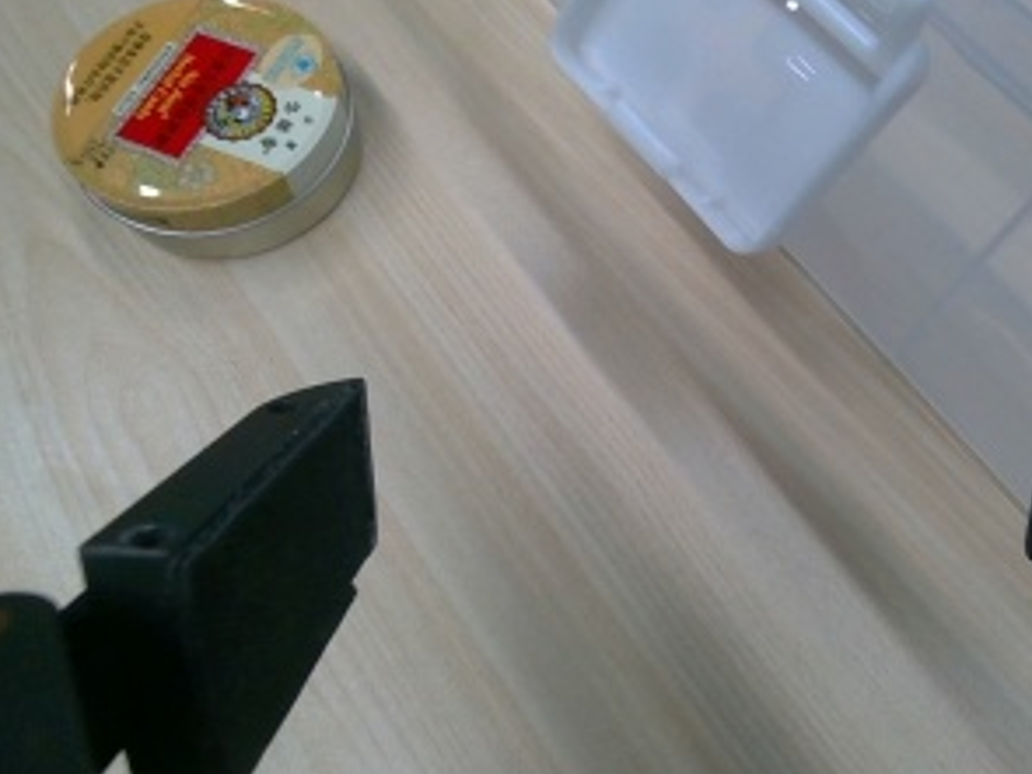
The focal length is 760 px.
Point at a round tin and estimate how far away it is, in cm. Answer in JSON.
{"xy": [208, 138], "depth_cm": 18.7}
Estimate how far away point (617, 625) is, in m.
0.170
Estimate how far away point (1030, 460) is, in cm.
19.0
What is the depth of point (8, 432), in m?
0.179
